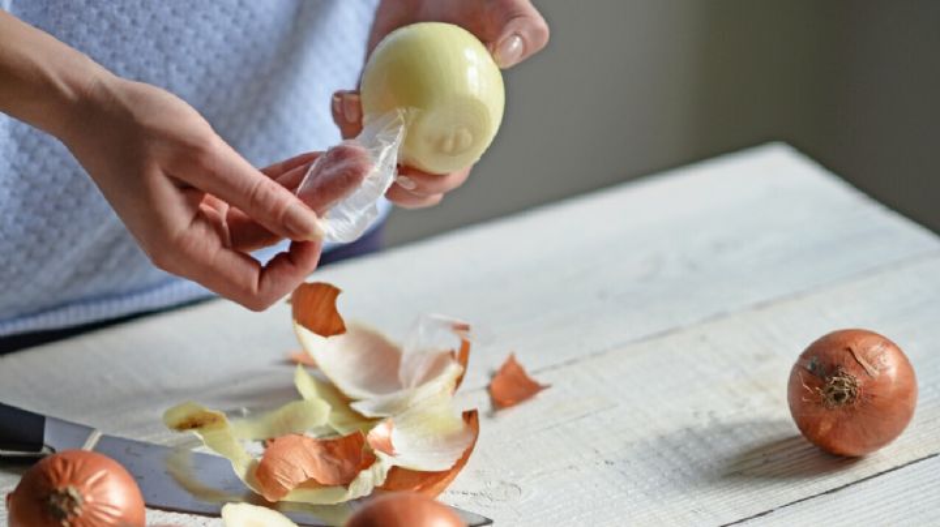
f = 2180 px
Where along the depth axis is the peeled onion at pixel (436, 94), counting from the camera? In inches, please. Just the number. 43.2
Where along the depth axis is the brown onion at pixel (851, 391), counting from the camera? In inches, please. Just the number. 43.0
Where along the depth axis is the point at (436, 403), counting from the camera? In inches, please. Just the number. 45.3
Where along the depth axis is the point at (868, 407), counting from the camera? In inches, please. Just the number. 42.9
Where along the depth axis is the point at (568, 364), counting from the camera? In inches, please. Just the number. 47.5
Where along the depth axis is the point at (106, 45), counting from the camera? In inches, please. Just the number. 47.4
